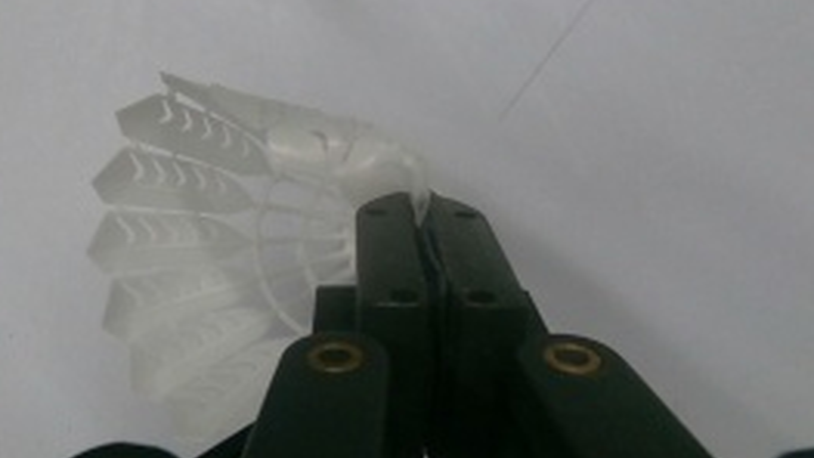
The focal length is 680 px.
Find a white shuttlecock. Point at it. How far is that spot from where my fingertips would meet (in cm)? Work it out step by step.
Where the fingertips would meet: at (414, 274), depth ≈ 11.2 cm
White shuttlecock: at (239, 177), depth ≈ 16.0 cm
Forward = object depth - fingertip depth = 16.0 - 11.2 = 4.8 cm
Right of the fingertips ≈ -3.8 cm
Down from the fingertips ≈ -2.0 cm
Distance = √(forward² + right² + down²) = √(4.8² + (-3.8)² + (-2.0)²) = 6.4 cm
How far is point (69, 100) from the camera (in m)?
0.20
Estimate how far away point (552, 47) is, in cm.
18.8
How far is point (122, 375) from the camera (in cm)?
17.0
